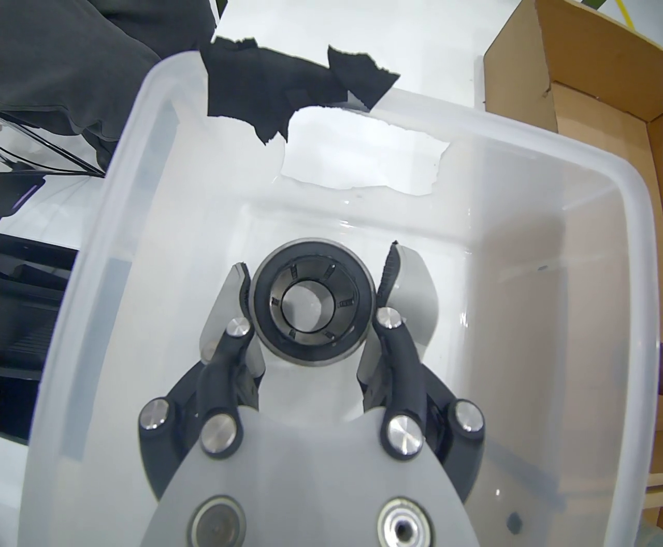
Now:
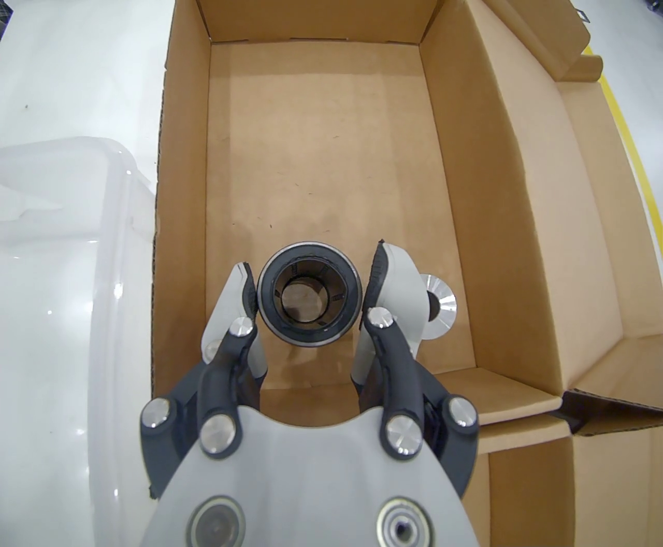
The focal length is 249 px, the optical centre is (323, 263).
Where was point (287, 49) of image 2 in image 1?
[553, 91]
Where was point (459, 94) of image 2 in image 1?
out of view
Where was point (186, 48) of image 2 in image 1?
[527, 69]
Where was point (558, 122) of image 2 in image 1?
out of view
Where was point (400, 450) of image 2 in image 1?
on the gripper
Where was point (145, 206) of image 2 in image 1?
[577, 233]
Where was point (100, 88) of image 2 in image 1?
hidden
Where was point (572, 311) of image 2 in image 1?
out of view
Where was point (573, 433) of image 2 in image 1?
out of view
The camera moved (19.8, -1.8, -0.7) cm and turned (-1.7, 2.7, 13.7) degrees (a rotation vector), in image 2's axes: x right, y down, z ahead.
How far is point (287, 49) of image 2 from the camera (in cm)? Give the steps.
Match in image 1: (553, 91)
Lens distortion: too large to triangulate
Depth: about 22.3 cm
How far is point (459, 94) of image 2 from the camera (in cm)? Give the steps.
Match in image 1: out of view, so can't triangulate
Depth: about 18.9 cm
